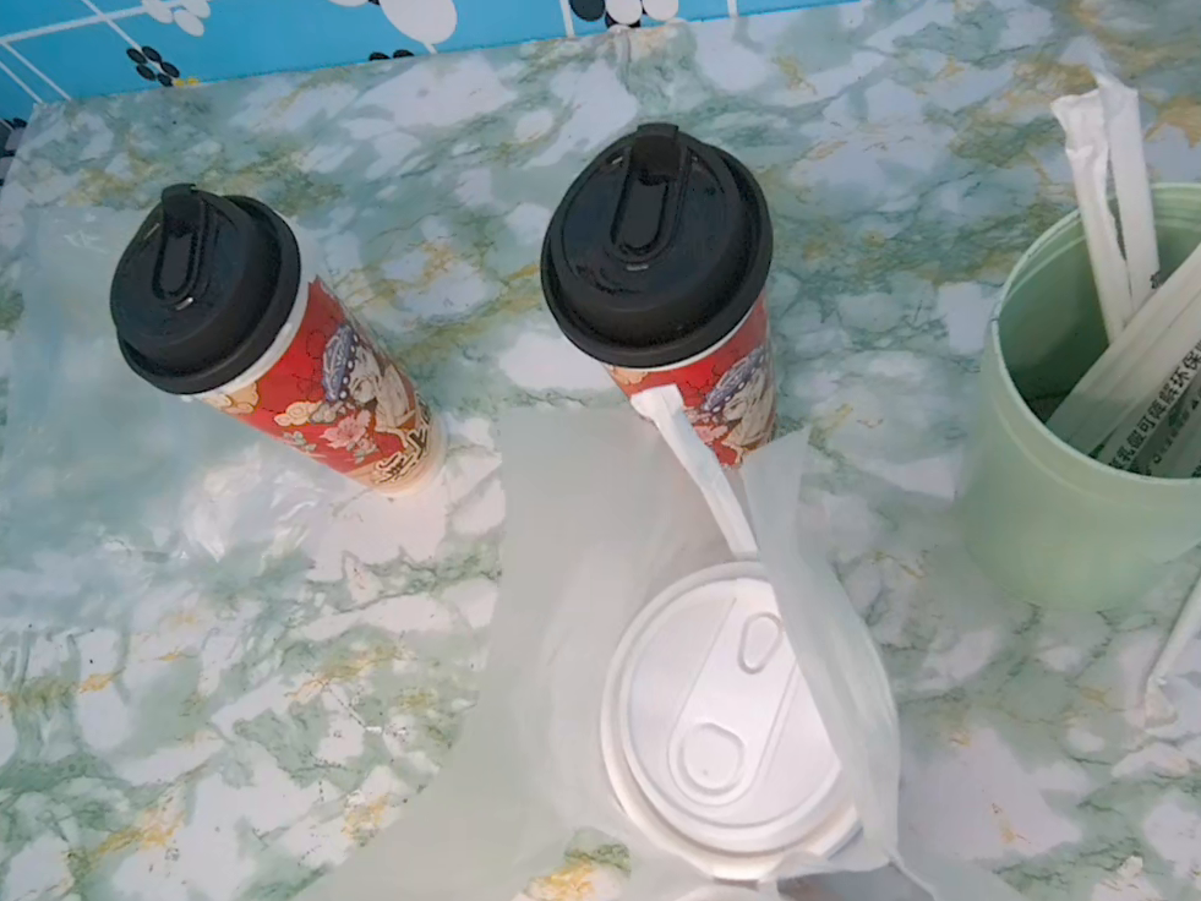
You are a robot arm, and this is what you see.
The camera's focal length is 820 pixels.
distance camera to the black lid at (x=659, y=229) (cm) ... 29
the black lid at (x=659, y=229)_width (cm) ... 8
